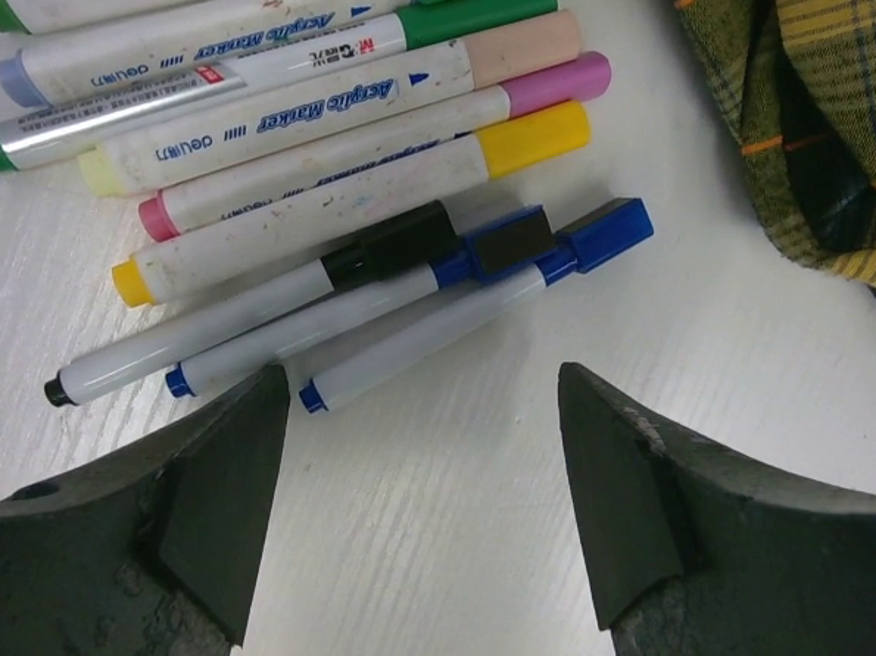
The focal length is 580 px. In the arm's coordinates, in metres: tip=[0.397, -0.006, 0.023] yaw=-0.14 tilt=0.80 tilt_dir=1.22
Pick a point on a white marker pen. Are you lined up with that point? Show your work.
White marker pen: at (75, 66)
Going straight down, the gripper lands at: (413, 368)
Gap right in the image ≈ -0.077 m
Gap up in the image ≈ 0.073 m
Image right, in the arm's axes = (cos(yaw), sin(yaw)) = (cos(-0.14), sin(-0.14)) = (0.990, -0.140)
Image up, in the arm's axes = (-sin(yaw), cos(yaw)) = (0.140, 0.990)
Move = gap right * image right + gap up * image up = -0.077 * (0.990, -0.140) + 0.073 * (0.140, 0.990) = (-0.066, 0.083) m
Goal = tip + move = (0.397, -0.006) + (-0.066, 0.083) = (0.331, 0.077) m
Length of the move = sqrt((-0.066)^2 + 0.083^2) = 0.106 m
Lined up (within 0.02 m)? 0.106 >= 0.02, so no
